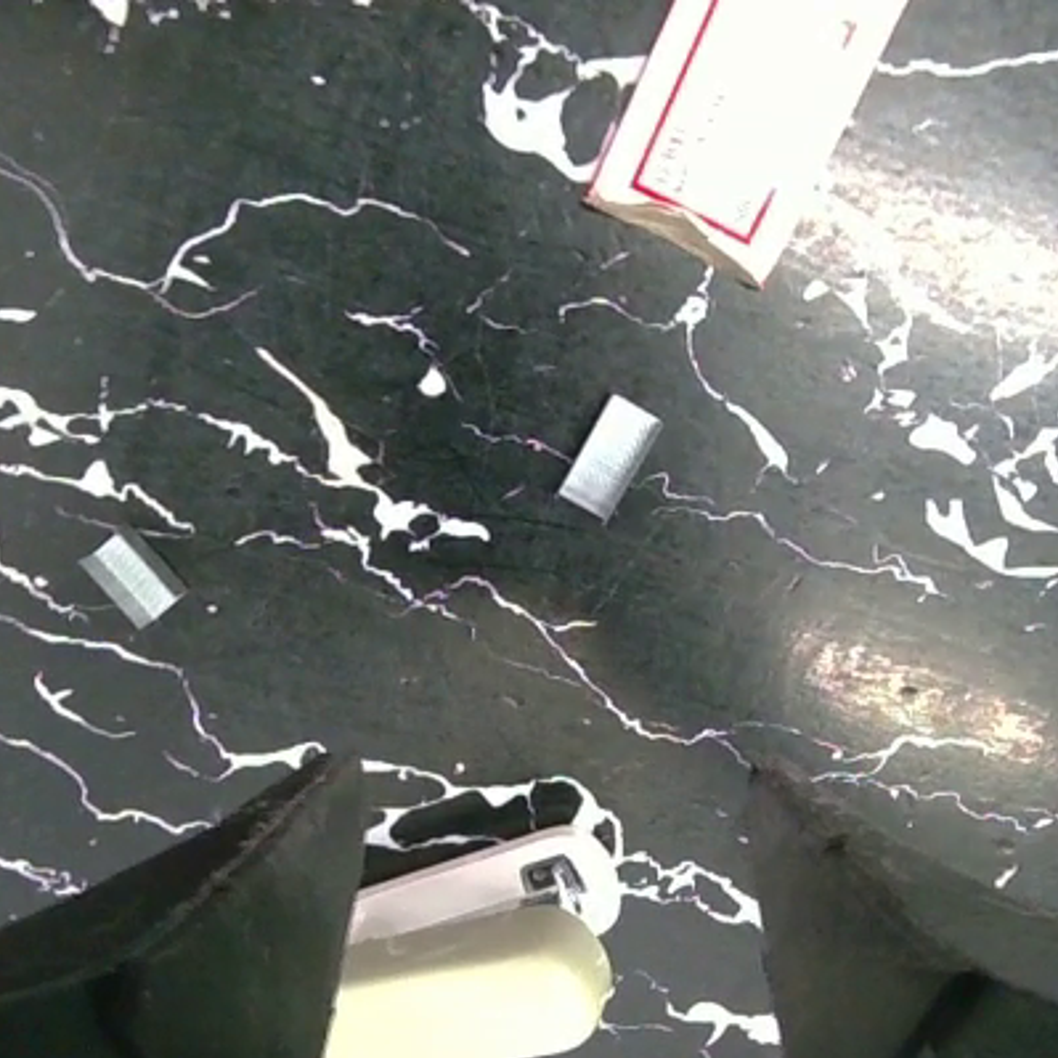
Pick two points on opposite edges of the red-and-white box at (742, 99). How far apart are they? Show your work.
Physical size ≈ 3.9 cm
Endpoints: (651, 55), (834, 145)
Size in the image = √((834 - 651)² + (145 - 55)²) = 204 px
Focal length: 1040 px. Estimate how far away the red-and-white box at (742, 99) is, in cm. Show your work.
Distance = focal length · physical size / size in the image = 1040 · 3.9 / 204 = 19.9 cm
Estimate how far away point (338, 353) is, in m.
0.23
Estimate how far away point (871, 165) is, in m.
0.21
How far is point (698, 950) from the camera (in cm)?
26.8
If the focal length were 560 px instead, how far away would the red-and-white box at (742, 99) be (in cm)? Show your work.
Distance = focal length · physical size / size in the image = 560 · 3.9 / 204 = 10.7 cm
